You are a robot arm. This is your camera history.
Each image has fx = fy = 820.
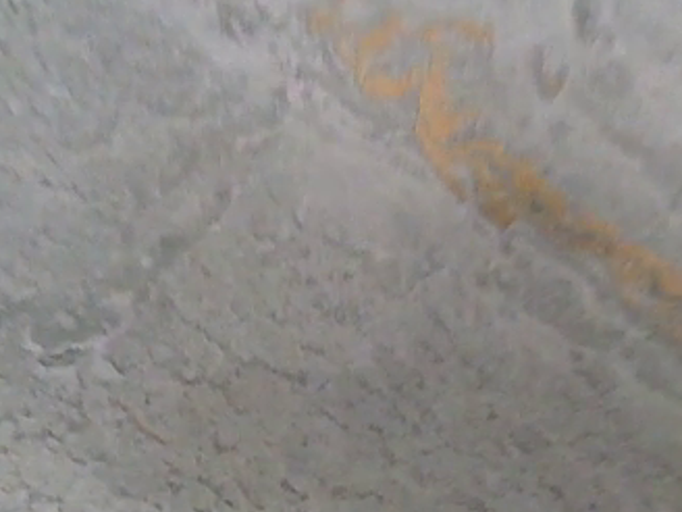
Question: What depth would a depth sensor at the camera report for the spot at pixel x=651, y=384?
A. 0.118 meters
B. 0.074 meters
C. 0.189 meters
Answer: A. 0.118 meters

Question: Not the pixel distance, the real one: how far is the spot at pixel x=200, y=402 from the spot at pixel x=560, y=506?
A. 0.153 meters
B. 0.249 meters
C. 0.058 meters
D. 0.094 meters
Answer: C. 0.058 meters

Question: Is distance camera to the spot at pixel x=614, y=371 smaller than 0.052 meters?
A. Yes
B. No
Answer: B. No

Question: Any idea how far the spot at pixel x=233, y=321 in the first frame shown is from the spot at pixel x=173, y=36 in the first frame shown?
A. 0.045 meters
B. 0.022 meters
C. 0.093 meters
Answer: A. 0.045 meters

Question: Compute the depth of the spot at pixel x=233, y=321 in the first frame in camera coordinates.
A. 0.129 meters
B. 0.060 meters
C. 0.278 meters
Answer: A. 0.129 meters

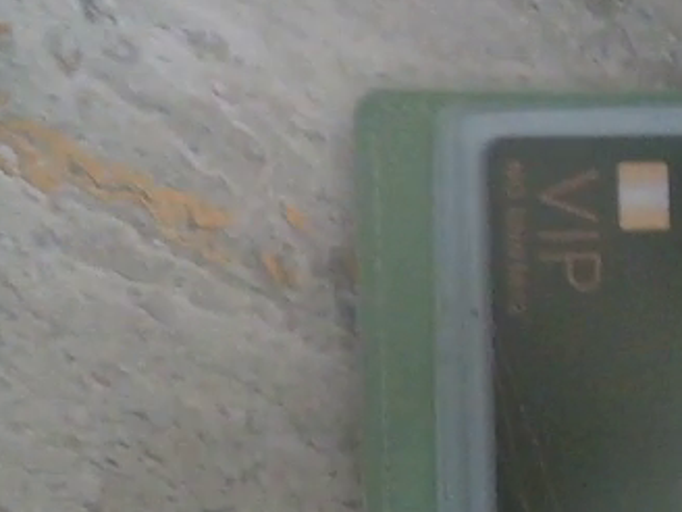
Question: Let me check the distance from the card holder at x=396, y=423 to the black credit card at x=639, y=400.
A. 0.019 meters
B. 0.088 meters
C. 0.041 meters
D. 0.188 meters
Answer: C. 0.041 meters

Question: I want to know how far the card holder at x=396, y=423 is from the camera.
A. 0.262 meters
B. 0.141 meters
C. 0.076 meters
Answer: B. 0.141 meters

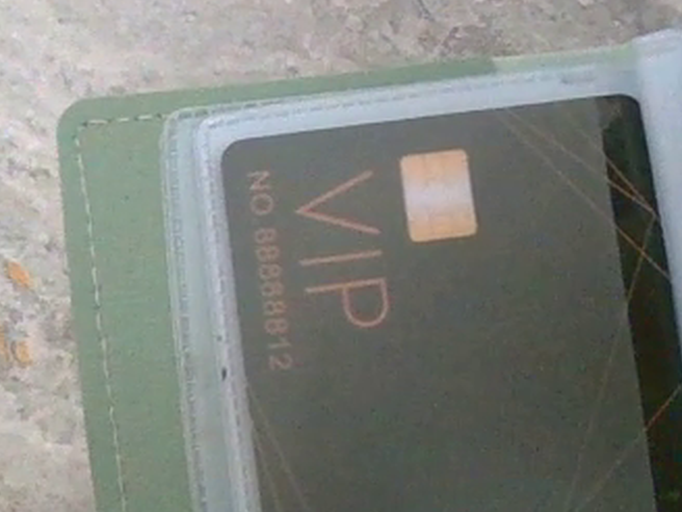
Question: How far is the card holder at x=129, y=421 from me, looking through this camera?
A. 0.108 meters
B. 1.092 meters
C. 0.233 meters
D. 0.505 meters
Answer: A. 0.108 meters

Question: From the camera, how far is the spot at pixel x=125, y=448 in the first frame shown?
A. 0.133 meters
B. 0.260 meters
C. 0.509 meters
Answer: A. 0.133 meters

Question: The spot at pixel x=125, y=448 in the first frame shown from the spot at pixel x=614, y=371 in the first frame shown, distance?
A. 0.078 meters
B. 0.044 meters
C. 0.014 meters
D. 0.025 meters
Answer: A. 0.078 meters

